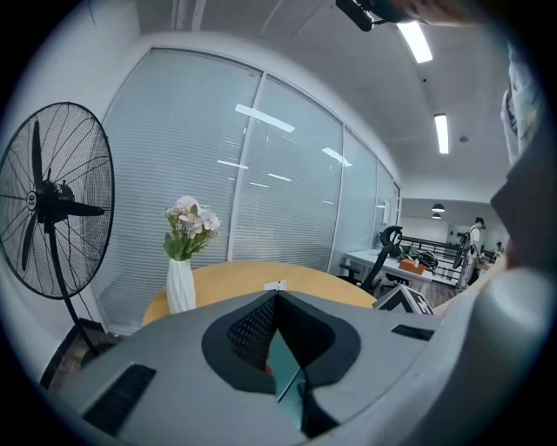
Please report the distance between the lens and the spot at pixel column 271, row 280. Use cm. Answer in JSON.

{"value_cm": 68.2}

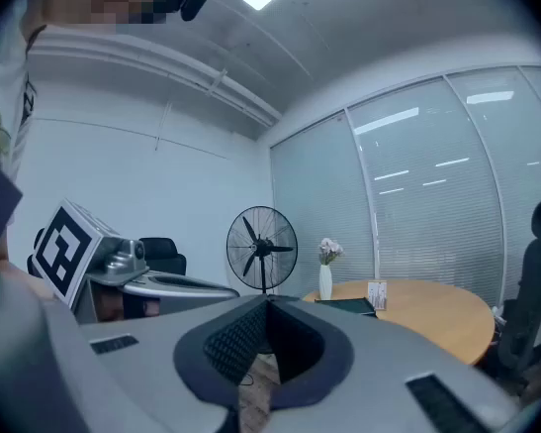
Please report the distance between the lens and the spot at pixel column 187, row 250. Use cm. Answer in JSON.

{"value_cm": 137.5}

